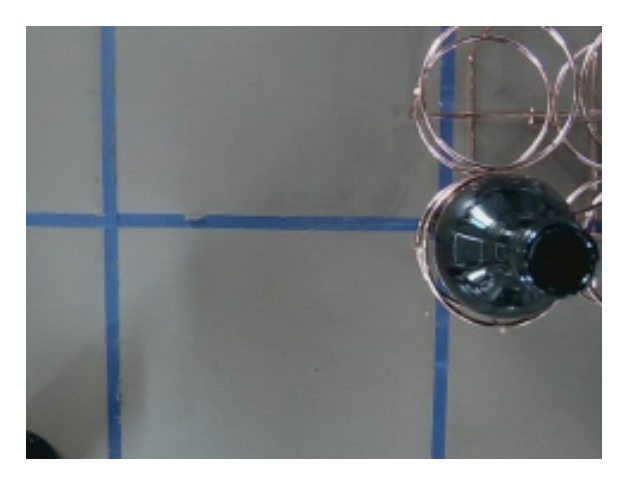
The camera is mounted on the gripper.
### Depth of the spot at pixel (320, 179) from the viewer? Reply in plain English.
About 48.1 cm.

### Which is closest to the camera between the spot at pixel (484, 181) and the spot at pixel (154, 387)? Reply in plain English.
Looks like the spot at pixel (484, 181).

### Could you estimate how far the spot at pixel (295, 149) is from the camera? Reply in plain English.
About 48.1 cm.

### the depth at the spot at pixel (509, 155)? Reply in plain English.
Estimated at 46.4 cm.

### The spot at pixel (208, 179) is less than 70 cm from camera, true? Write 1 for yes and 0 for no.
1

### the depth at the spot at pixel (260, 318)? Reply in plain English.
Close to 49.5 cm.

